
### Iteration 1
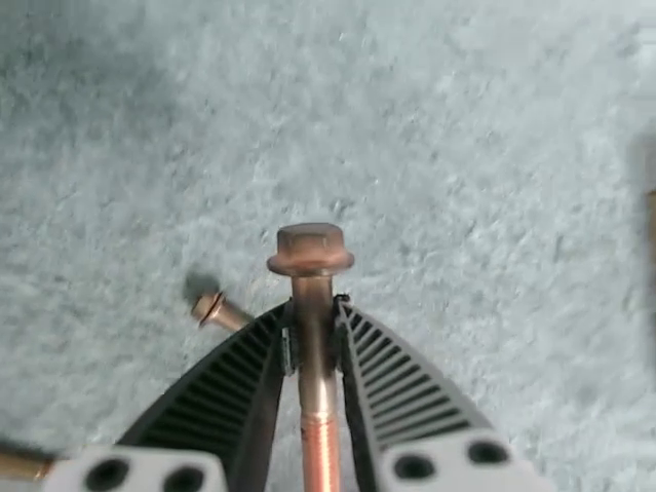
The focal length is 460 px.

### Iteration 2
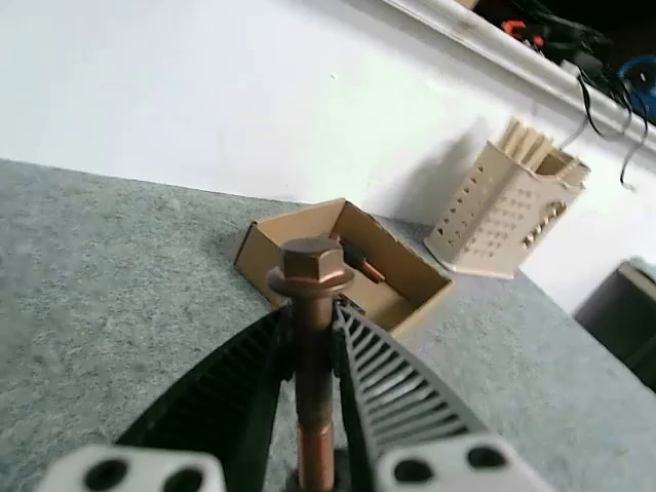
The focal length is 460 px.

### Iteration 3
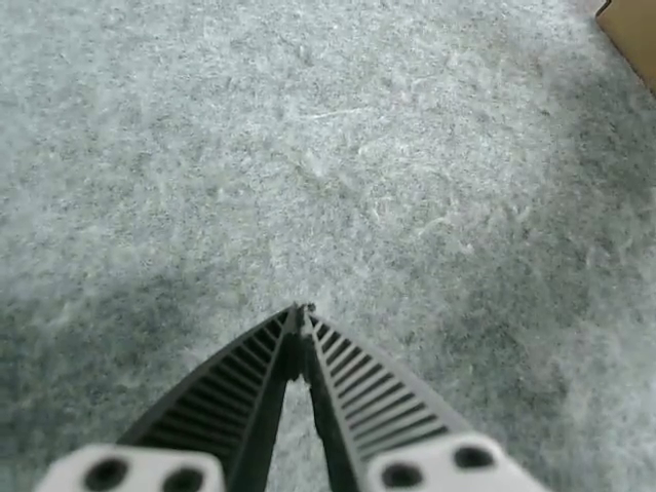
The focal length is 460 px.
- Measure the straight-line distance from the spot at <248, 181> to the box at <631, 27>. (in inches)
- Estimated: 10.3 inches.
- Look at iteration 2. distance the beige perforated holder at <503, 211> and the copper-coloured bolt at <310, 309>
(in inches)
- ~21.3 inches
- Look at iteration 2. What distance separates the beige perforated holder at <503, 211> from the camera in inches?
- I'd estimate 23.8 inches.
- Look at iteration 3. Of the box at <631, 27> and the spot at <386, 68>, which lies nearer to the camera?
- The spot at <386, 68> is nearer.
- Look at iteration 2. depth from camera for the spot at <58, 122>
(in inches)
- About 15.7 inches.
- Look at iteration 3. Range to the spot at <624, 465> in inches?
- Approximately 7.4 inches.
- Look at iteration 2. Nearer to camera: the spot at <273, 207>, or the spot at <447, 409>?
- The spot at <447, 409>, I think.
